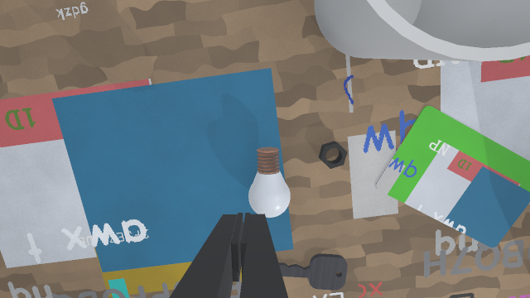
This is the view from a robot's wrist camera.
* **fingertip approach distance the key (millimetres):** 36
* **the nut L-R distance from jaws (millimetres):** 49 to the right
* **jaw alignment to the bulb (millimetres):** 11 to the right, then 13 up
